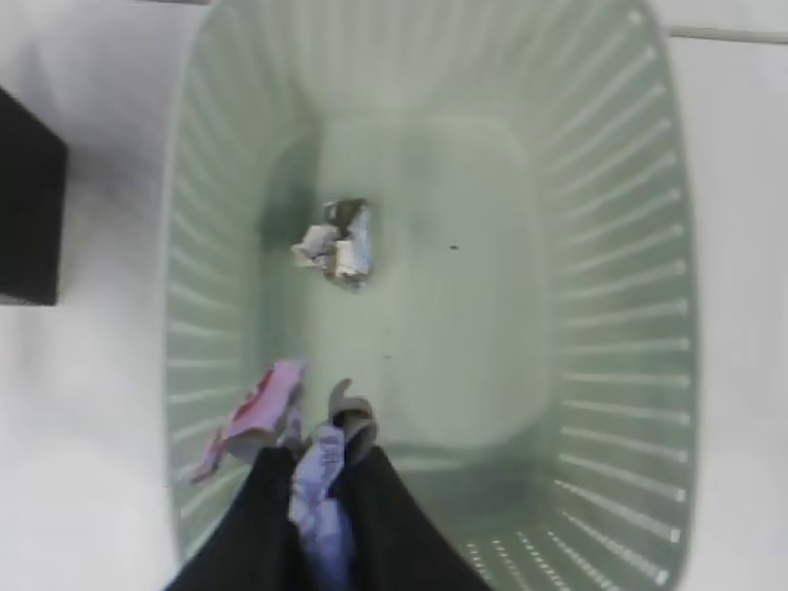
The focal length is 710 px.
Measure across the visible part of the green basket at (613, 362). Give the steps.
Physical span: about 15.7 cm
Opposite edges: (165, 324), (696, 324)
Apparent span = 696 - 165 = 531 px
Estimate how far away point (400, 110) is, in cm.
30.3
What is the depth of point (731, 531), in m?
0.29
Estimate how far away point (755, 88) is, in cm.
30.8
